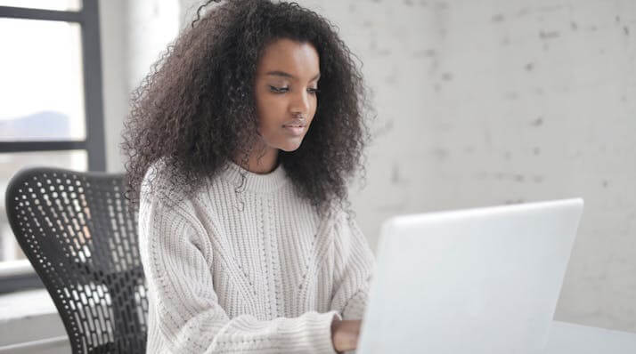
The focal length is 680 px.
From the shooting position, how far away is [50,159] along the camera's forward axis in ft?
7.10

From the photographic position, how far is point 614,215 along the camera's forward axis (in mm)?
2199

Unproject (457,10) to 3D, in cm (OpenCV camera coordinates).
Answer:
(55, -66, 267)

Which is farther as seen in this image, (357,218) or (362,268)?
(357,218)

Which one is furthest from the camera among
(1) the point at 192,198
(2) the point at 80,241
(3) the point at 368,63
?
(3) the point at 368,63

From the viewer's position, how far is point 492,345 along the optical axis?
2.88ft

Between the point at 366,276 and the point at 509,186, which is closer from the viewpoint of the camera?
the point at 366,276

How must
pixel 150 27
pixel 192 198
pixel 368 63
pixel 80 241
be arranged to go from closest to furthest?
pixel 192 198, pixel 80 241, pixel 150 27, pixel 368 63

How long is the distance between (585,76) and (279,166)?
1.32 meters

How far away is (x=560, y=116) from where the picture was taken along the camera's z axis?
2.34 m

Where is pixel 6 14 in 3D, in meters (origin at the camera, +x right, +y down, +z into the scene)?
(-0.92, -0.48, 2.02)

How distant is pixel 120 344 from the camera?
60.2 inches

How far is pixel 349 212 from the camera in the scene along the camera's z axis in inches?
58.0

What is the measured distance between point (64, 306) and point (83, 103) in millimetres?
919

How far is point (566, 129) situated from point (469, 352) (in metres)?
1.65

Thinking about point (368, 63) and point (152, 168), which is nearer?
point (152, 168)

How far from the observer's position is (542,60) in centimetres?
238

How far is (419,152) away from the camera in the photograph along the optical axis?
8.98 feet

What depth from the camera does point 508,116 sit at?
251cm

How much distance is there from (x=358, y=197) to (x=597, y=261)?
85cm

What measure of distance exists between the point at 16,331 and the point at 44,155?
58 centimetres

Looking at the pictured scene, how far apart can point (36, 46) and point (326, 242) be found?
4.11ft

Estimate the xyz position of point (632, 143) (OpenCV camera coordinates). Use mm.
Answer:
(994, -105, 2150)
